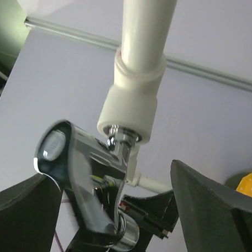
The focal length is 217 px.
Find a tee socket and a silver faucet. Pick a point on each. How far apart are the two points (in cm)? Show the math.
Tee socket: at (128, 113), depth ≈ 14.1 cm
Silver faucet: at (87, 182), depth ≈ 10.8 cm
Offset in the image plane ≈ 4.3 cm
Depth offset = 14.1 − 10.8 = 3.3 cm
Straight-line distance = √(offset in the image plane² + depth offset²) = √(4.3² + 3.3²) = 5.4 cm
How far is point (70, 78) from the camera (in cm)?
79.6
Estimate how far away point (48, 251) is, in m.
0.109
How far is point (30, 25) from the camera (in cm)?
82.1
